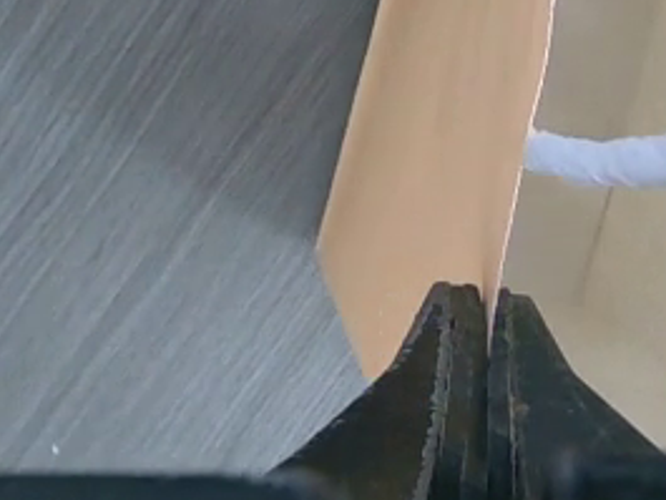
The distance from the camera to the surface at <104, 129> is 38.2cm.
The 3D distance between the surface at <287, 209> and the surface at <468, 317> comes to 26.6cm.
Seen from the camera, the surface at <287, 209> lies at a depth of 39.1cm.
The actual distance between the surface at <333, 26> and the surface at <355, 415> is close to 29.9cm.
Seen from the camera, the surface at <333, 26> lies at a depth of 37.7cm.
